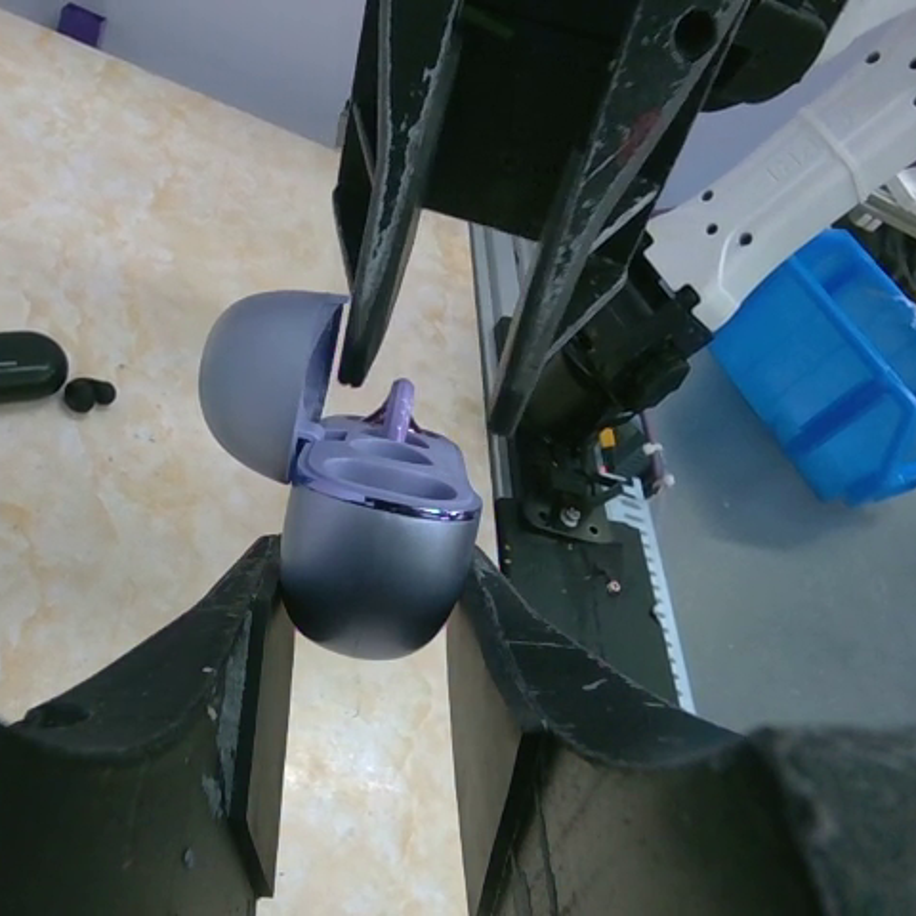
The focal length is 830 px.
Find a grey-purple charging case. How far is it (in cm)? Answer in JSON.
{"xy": [384, 506], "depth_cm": 10.6}
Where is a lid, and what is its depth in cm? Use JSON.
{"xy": [271, 338], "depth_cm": 11.0}
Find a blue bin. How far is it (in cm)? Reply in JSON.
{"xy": [855, 380], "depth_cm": 65.9}
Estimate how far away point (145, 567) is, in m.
0.410
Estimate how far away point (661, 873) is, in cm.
4.2
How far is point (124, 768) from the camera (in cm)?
4.3
